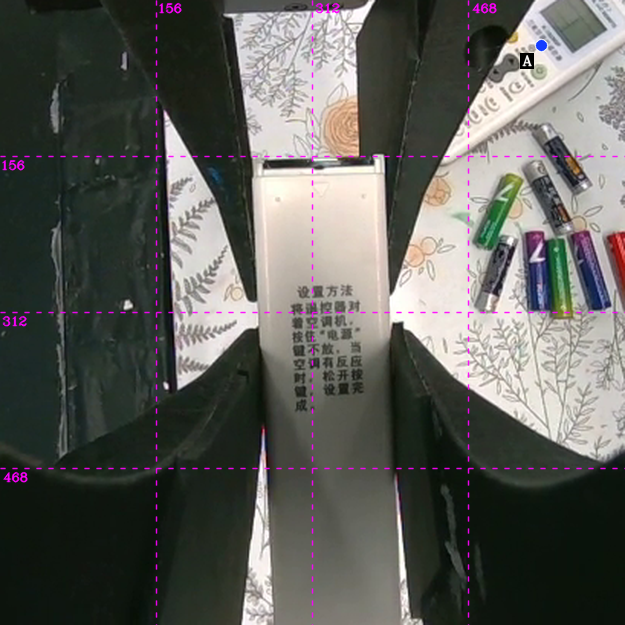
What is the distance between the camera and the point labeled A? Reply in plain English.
Seen from the camera, the point labeled A lies at a depth of 0.317 m.
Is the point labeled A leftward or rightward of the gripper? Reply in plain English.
The lateral correction needed for the point labeled A is to the right.
